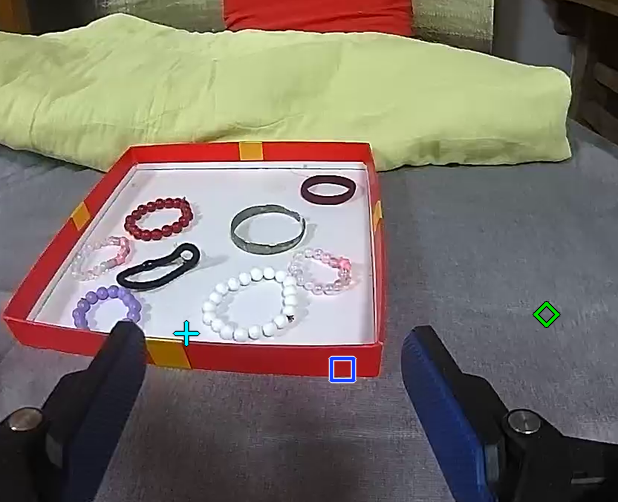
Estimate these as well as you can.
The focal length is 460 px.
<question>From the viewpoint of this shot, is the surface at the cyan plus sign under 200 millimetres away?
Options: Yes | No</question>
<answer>No</answer>
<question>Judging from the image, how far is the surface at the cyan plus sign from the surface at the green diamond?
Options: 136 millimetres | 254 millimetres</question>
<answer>254 millimetres</answer>
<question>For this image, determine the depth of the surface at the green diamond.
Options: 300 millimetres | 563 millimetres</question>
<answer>300 millimetres</answer>
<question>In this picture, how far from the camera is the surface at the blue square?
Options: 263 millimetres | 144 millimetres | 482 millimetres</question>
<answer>263 millimetres</answer>
